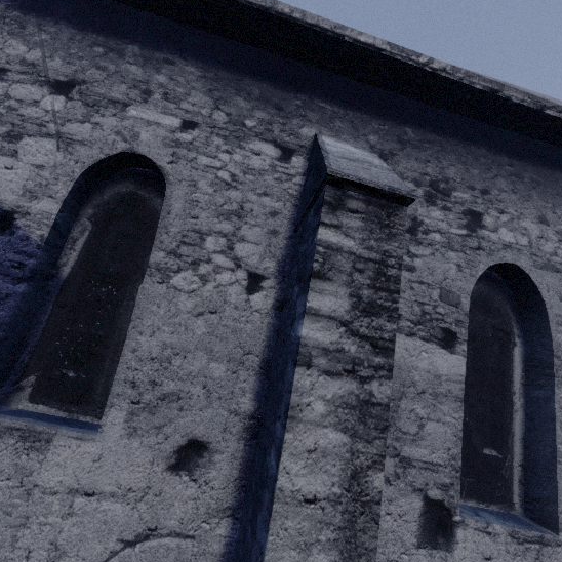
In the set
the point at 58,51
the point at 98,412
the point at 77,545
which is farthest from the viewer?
the point at 58,51

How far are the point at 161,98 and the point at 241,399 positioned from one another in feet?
10.6

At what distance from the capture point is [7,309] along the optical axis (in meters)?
2.93

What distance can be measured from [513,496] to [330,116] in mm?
4757

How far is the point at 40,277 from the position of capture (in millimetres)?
3164

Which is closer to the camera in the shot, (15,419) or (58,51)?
(15,419)

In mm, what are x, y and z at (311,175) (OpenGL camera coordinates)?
(292, 1016, -3083)

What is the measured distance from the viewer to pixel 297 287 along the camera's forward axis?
2.57 meters

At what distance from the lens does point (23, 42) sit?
3396mm

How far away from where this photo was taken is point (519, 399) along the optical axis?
3.90m

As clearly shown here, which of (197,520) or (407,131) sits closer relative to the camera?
(197,520)

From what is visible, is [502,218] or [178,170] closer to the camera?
[178,170]

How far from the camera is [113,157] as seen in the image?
337cm

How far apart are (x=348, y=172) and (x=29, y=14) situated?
158 inches

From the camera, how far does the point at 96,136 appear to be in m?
3.33

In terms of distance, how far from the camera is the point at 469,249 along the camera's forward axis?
12.3 feet

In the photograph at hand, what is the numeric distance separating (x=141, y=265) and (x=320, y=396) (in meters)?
2.42

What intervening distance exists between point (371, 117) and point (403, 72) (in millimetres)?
564

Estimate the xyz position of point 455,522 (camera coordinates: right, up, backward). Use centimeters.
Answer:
(164, -224, -316)

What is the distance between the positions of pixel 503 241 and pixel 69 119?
499 cm

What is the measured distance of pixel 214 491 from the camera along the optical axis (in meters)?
2.92

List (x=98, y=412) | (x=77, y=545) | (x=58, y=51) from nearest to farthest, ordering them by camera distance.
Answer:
(x=77, y=545)
(x=98, y=412)
(x=58, y=51)

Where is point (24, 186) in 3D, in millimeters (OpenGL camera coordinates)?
(-2440, 913, -3137)
